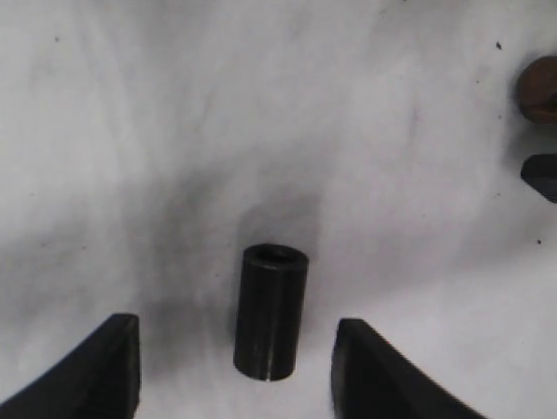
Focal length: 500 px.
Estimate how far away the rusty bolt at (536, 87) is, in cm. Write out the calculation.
Actual span ~ 1.7 cm
Edge pixels: (536, 60), (536, 122)
Span in the image = 122 - 60 = 62 px
Distance from the camera = focal length * actual span / span in the image = 500 * 1.7 / 62 = 13.7 cm
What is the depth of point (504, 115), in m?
0.14
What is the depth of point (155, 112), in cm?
11.8
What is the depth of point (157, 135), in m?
0.12
